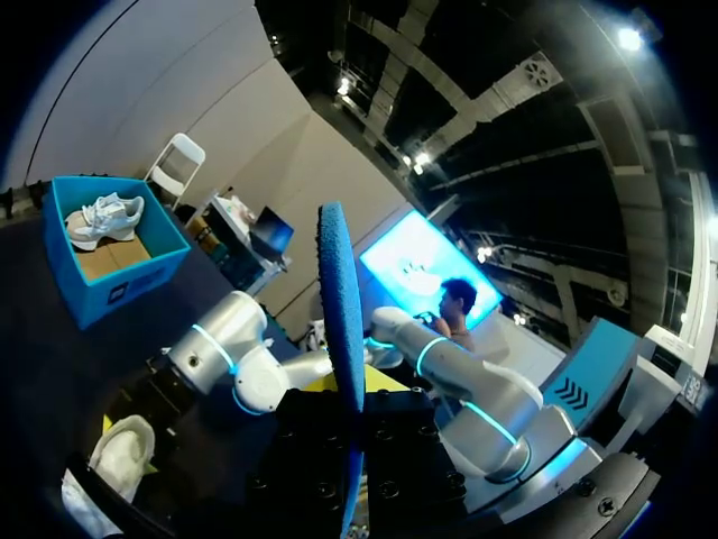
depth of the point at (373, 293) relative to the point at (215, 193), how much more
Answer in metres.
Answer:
approx. 0.72 m
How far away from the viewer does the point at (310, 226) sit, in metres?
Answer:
approx. 2.23 m
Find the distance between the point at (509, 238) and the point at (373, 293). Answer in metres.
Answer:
approx. 4.85 m
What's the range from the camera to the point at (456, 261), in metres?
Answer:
approx. 1.66 m
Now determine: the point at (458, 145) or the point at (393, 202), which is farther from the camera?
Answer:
the point at (458, 145)
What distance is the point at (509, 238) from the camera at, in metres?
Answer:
approx. 5.09 m
